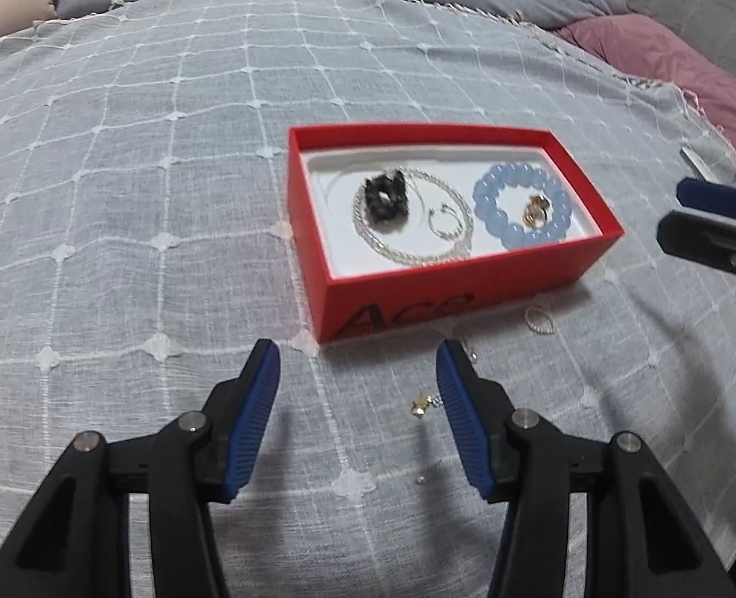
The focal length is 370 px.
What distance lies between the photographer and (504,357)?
19.0 cm

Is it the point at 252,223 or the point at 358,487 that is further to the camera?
the point at 252,223

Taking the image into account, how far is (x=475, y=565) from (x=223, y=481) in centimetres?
12.9

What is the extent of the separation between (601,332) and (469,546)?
0.506 feet

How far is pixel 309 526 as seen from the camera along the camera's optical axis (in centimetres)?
13.2

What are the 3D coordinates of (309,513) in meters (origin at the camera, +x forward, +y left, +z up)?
(0.134, 0.023, -0.090)

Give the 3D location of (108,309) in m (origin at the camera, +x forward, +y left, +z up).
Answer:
(0.159, 0.133, -0.009)

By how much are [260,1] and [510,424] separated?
0.642m

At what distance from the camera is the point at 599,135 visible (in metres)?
0.361

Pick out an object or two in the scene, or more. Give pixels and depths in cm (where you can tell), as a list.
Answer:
- red box (305,214): 15.9 cm
- gold ring (534,212)
- small silver ring (440,222)
- silver chain bracelet (408,256)
- small pearl ring (538,318)
- blue bead bracelet (482,195)

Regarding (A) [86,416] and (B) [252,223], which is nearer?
(A) [86,416]

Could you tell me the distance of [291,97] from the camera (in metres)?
0.278

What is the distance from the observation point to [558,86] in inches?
16.30

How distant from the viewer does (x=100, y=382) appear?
0.140 meters

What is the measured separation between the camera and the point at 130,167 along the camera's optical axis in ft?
0.690

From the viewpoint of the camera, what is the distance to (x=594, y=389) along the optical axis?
0.186m

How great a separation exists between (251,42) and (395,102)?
19.7 cm
